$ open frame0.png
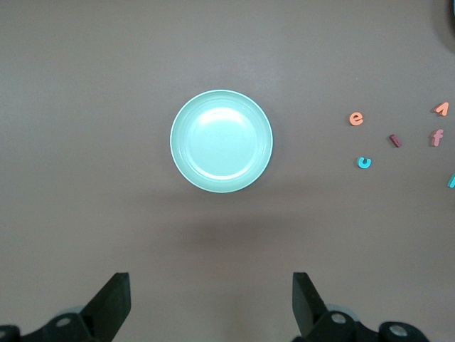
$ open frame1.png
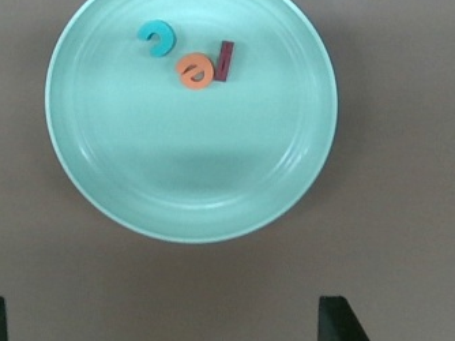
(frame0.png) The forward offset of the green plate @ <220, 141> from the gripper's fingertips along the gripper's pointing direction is 393 mm.
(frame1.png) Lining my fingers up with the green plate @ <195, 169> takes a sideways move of 8 mm to the right.
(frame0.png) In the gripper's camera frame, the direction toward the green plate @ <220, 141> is up.
